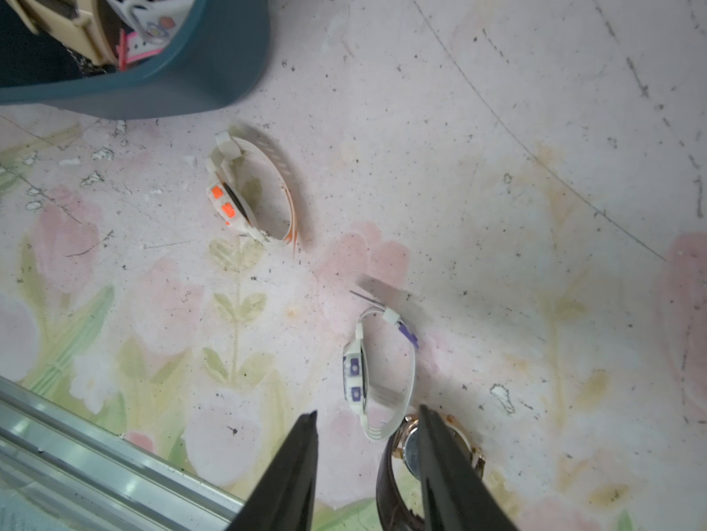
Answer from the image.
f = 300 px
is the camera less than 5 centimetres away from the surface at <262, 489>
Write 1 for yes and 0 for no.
0
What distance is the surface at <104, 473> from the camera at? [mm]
Roughly 242 millimetres.
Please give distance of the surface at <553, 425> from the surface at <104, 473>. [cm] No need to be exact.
Around 32 centimetres.
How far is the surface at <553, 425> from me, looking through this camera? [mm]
The camera is 165 millimetres from the surface at <553, 425>.
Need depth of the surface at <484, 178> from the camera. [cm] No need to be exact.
Somewhere near 16 centimetres.
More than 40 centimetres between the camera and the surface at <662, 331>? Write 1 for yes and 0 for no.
0
